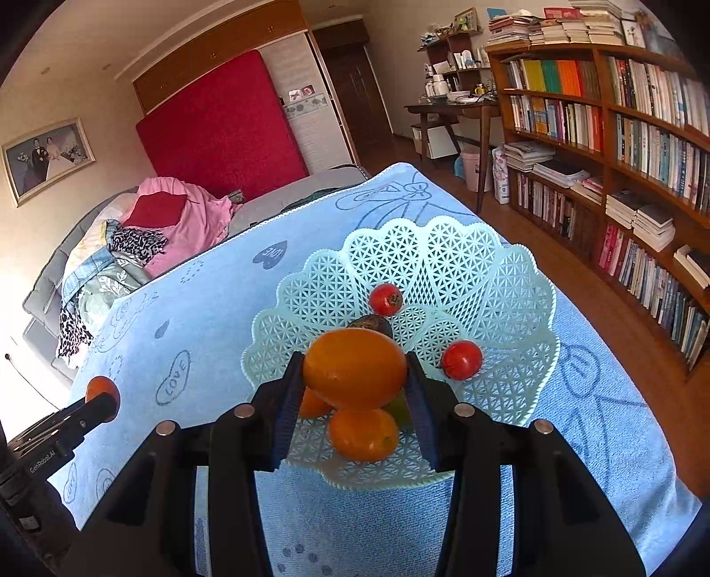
### If the pale blue lattice basket at x=464, y=285 were slid straight up to the top edge of the photo, would it still be in the right half?
yes

### Using a camera frame where z increases straight out from the lens, is the z value of the orange fruit at x=356, y=369 larger than that of the red tomato at x=462, y=359?
no

